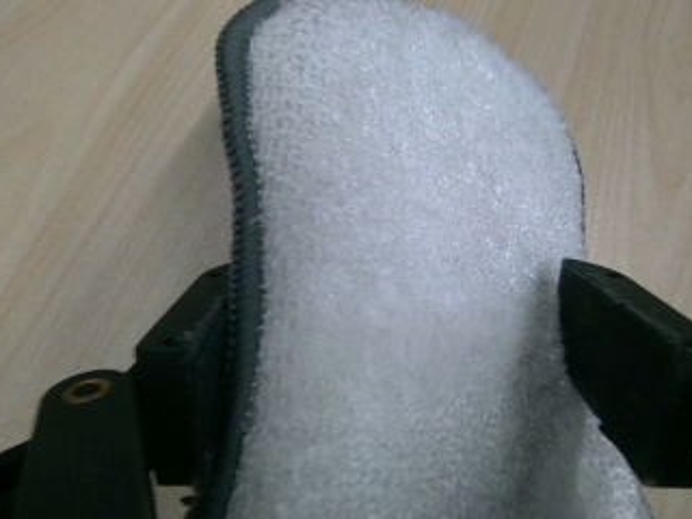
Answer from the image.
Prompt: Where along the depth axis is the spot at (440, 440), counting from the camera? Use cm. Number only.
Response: 8.0

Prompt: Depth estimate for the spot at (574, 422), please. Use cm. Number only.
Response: 8.8

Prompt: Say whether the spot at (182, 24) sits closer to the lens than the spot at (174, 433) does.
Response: No

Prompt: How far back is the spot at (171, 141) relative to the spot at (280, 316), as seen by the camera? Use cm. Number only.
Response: 5.0

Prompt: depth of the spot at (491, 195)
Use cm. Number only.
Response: 9.9

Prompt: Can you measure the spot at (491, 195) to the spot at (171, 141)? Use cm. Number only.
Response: 8.8

